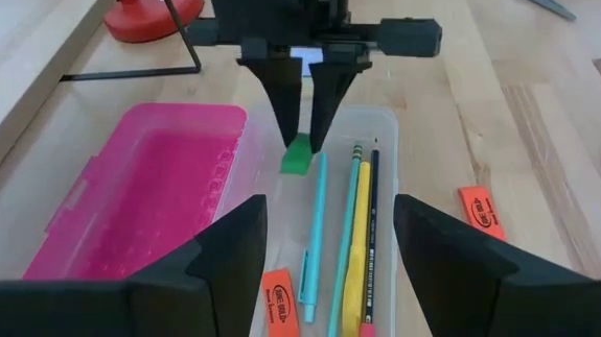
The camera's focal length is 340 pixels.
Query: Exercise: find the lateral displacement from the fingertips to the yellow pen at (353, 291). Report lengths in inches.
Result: 0.9 inches to the right
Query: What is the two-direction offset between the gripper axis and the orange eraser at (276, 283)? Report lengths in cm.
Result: 2.8 centimetres to the left, then 11.1 centimetres down
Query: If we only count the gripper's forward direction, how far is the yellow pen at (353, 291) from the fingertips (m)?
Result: ~0.083 metres
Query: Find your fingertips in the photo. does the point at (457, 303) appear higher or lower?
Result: lower
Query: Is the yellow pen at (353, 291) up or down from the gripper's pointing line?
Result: down
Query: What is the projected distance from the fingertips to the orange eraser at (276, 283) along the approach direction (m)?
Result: ~0.094 metres
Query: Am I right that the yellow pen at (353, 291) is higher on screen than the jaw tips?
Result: no
